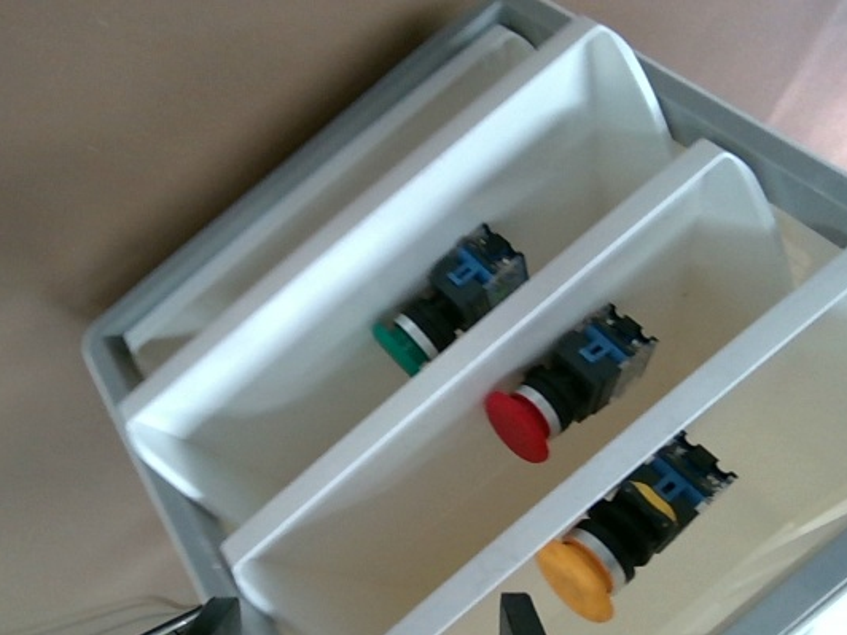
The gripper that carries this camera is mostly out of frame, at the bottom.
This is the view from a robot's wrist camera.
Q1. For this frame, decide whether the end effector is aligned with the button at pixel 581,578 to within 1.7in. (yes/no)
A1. no

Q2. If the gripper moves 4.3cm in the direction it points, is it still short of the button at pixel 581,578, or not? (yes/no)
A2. yes

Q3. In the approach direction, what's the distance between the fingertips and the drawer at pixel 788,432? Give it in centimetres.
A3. about 18.0cm

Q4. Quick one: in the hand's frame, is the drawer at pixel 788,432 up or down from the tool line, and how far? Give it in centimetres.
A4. up 2.3cm

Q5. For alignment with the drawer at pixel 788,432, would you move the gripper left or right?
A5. right

